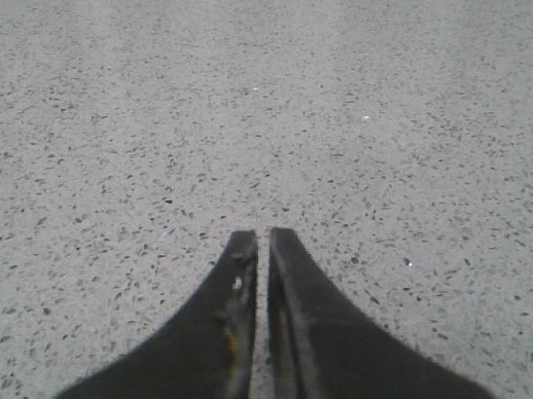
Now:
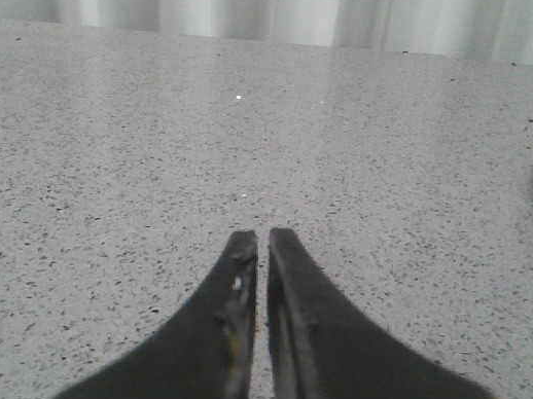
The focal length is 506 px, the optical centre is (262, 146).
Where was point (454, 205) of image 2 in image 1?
[481, 87]
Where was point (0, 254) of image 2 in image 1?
[6, 154]
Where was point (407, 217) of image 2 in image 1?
[431, 101]
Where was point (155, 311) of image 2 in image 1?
[169, 201]
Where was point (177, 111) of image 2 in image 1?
[181, 9]
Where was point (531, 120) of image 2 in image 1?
out of view
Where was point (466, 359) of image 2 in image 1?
[495, 234]
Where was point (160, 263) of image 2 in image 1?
[171, 157]
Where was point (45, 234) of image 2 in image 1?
[51, 134]
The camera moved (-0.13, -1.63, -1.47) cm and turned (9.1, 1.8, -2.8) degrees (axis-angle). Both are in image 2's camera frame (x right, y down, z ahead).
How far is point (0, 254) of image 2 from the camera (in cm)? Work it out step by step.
Match in image 1: (6, 154)
Lens distortion: small
With the camera's turn undone = (6, 154) rotated by (-9.1, -1.8, 2.8) degrees = (-20, 223)
Parallax in y = 223 - 254 = -31 px
Pixels from centre = 223 - 146 = 77 px
Depth = (focal length × move down - pixels from centre × move ahead) / parallax = (506 × (-1.63) - 77 × (-1.47)) / (-31) = (-824.78 - (-113.19)) / (-31) = -711.59 / (-31) = 23.0 cm
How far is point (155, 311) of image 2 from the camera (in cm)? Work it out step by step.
Match in image 1: (169, 201)
Lens distortion: small
With the camera's turn undone = (169, 201) rotated by (-9.1, -1.8, 2.8) degrees = (145, 280)
Parallax in y = 280 - 311 = -31 px
Pixels from centre = 280 - 146 = 134 px
Depth = (focal length × move down - pixels from centre × move ahead) / parallax = (506 × (-1.63) - 134 × (-1.47)) / (-31) = (-824.78 - (-196.98)) / (-31) = -627.8 / (-31) = 20.3 cm
